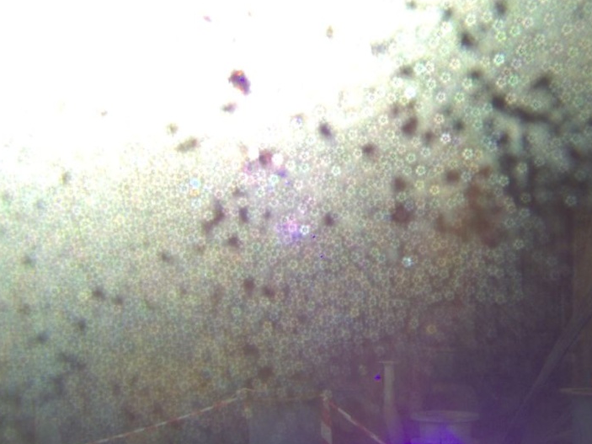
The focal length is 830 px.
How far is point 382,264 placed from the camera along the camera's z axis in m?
21.0

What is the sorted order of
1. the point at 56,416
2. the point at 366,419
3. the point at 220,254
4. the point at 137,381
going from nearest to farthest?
the point at 56,416, the point at 137,381, the point at 366,419, the point at 220,254

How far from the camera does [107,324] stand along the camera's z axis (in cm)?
682

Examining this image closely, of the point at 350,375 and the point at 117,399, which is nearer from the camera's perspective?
the point at 117,399

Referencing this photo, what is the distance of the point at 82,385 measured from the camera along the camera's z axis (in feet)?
22.8

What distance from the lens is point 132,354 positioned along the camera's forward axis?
741 centimetres

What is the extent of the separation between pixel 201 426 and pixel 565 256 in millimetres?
13299

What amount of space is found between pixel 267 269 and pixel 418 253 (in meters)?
5.04

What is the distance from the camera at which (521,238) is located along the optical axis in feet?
61.9

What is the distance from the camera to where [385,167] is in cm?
1778

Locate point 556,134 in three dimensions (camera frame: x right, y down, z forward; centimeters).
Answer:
(468, -151, 1476)

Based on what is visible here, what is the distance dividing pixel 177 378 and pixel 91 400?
2.48ft

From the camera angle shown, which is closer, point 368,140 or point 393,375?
point 393,375

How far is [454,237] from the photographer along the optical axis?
19.8 metres

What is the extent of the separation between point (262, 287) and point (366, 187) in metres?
4.59

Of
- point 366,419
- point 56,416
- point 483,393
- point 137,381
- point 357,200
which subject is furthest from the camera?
point 357,200

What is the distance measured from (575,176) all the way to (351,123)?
5508 millimetres

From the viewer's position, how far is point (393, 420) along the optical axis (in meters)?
8.30

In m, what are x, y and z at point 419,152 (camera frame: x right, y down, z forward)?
(2.51, -1.33, 16.71)

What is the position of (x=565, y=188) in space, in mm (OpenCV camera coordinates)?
(6010, -723, 18244)

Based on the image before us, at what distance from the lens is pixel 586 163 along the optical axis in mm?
16493

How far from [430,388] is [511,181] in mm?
8940

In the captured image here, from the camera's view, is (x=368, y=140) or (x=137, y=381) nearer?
(x=137, y=381)
